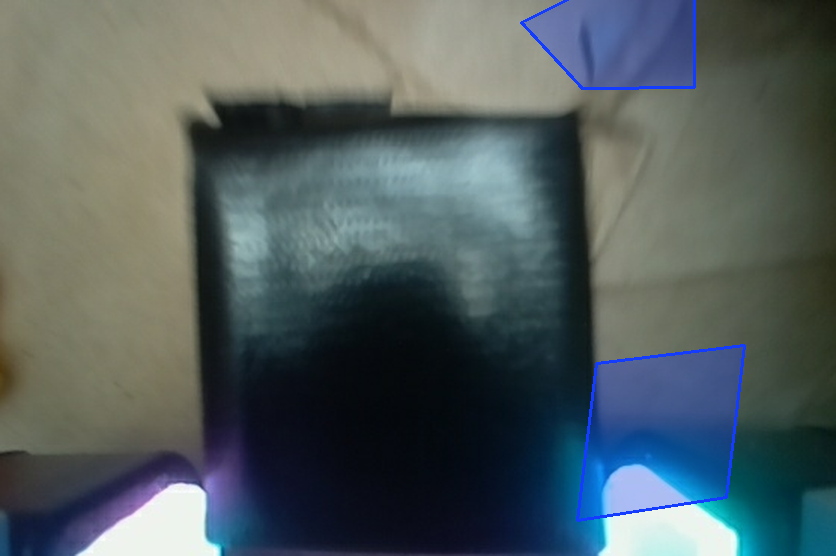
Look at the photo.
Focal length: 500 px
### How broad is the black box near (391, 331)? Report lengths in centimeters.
Roughly 6.1 centimetres.

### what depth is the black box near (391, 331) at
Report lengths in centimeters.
Roughly 7.6 centimetres.

